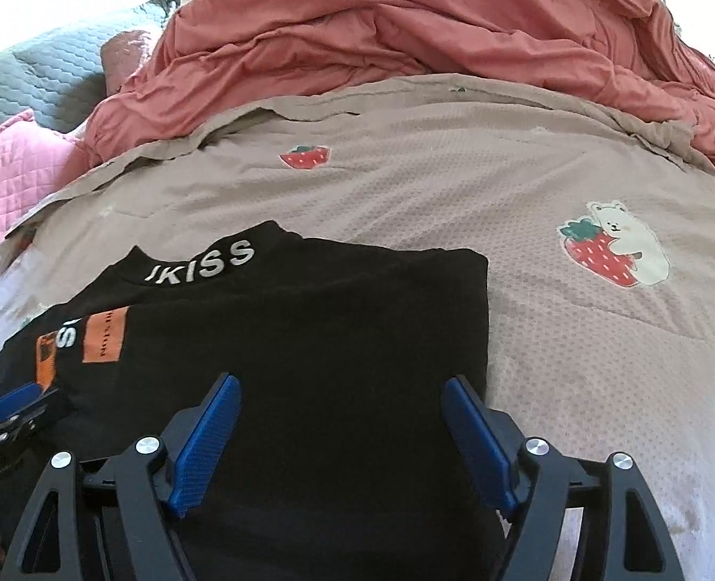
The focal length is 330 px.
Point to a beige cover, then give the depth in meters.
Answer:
[506,200], 0.232 meters

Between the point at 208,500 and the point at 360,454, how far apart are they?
73 millimetres

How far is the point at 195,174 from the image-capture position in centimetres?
34.7

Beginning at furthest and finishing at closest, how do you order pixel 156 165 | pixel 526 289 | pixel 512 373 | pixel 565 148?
1. pixel 156 165
2. pixel 565 148
3. pixel 526 289
4. pixel 512 373

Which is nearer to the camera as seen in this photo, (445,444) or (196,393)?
(445,444)

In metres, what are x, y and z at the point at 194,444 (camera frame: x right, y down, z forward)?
(-0.043, 0.041, 0.073)

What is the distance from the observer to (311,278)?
0.199 meters

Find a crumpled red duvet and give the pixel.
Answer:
(426, 23)

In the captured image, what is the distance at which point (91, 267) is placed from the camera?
0.913 feet

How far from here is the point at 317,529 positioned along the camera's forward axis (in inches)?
4.07

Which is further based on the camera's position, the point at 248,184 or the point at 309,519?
the point at 248,184

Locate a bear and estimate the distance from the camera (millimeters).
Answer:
(619,248), 179 millimeters

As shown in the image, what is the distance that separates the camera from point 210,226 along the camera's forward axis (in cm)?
27.7

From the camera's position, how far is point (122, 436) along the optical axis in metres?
0.135

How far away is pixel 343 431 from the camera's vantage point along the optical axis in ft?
0.438

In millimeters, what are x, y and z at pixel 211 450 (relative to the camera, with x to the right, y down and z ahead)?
(-43, 48, 82)

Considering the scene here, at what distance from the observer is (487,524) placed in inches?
3.60

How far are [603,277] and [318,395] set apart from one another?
0.613 ft

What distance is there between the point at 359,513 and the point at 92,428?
0.162 meters

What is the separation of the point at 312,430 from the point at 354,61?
51.3 centimetres
